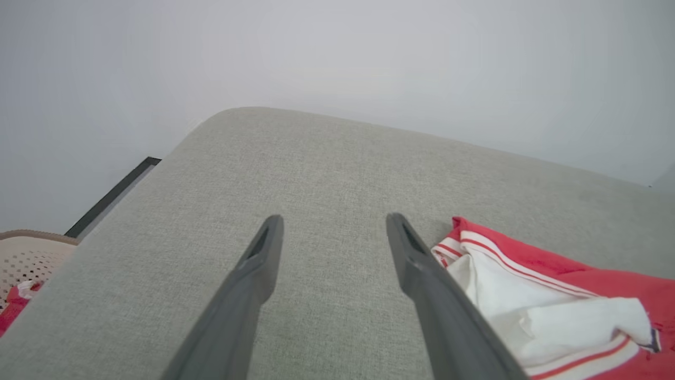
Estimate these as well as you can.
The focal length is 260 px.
Input: Estimate how far from the lens the surface at 384,157 is. Measure in cm. Answer in JSON.
Output: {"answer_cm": 36.0}
Input: Which is nearer to the camera, would you say: the surface at 177,210 or the surface at 484,82? Answer in JSON.
Output: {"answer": "surface at 177,210"}
Input: Please give distance of the surface at 384,157 from the surface at 177,210. Measure in cm. Answer in JSON.
Output: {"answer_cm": 26.0}
Input: Along the viewing direction, how far away is the surface at 190,179? Measure in cm. Answer in JSON.
Output: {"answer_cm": 30.0}
Input: Where along the depth axis is the surface at 273,87, counting from the camera? Measure in cm. Answer in JSON.
Output: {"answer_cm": 56.6}
Input: So how far away from us is the surface at 330,144 in this picture? Measure in cm. Answer in JSON.
Output: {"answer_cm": 37.6}
Input: Estimate depth: the surface at 352,141. Measure in cm. Answer in JSON.
Output: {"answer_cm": 38.9}
